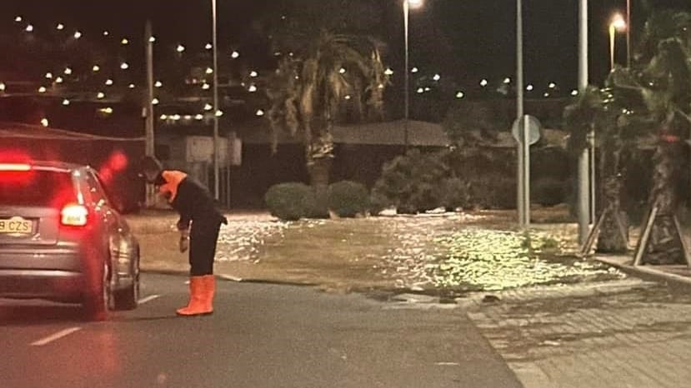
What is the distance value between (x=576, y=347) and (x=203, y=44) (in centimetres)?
5141

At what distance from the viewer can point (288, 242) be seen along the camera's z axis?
32.3m

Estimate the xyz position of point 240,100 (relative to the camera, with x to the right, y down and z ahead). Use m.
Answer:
(-5.10, -4.55, 66.38)

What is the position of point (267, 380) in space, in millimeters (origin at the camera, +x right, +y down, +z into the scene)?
(-619, 1488, 10922)

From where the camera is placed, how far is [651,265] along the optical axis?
22.0 metres

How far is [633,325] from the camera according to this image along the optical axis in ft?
47.8

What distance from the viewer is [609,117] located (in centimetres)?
2284

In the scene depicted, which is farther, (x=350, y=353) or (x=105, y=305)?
(x=105, y=305)

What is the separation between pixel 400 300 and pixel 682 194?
6080 millimetres

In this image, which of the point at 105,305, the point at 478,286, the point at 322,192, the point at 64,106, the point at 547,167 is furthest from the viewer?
the point at 64,106

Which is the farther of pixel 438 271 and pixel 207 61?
pixel 207 61

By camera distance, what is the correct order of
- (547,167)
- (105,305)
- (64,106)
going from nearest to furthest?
(105,305), (547,167), (64,106)

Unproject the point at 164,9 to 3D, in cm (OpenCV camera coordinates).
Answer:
(-802, -819, 6062)

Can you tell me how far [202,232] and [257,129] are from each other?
157ft

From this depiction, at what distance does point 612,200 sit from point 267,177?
39773 millimetres

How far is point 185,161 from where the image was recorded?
2021 inches

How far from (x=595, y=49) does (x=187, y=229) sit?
4928 centimetres

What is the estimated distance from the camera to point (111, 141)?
161 feet

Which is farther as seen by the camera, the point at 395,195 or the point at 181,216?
the point at 395,195

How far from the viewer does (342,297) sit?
62.2 feet

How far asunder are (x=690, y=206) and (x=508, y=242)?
5797 mm

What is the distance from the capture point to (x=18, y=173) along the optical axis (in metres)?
14.6

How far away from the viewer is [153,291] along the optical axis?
19.7 meters
